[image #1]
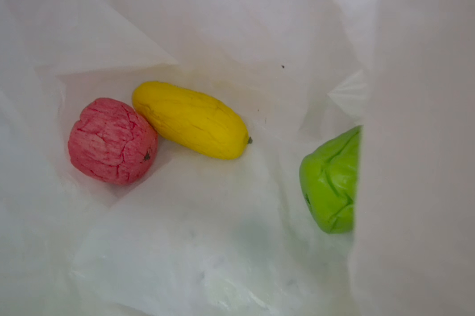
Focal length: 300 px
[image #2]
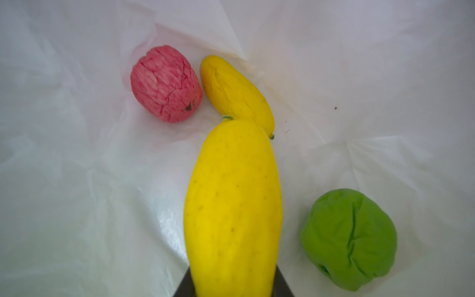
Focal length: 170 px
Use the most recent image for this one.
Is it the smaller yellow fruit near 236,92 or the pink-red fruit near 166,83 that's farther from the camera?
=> The smaller yellow fruit is deeper.
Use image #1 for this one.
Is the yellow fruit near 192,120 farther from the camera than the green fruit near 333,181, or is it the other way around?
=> I think the yellow fruit.
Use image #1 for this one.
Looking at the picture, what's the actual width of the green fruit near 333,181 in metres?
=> roughly 0.045 metres
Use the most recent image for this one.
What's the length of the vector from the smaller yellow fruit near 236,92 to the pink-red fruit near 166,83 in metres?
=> About 0.072 metres, straight-line.
